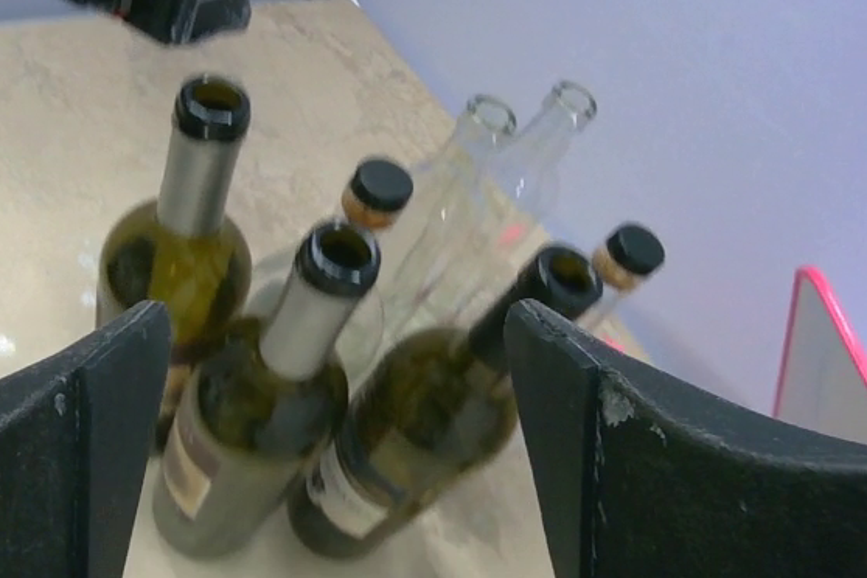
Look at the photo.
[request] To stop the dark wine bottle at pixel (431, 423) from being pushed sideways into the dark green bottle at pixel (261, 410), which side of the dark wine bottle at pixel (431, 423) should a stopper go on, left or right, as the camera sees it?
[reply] left
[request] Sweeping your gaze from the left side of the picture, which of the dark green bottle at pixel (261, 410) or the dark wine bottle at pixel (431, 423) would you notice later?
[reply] the dark wine bottle
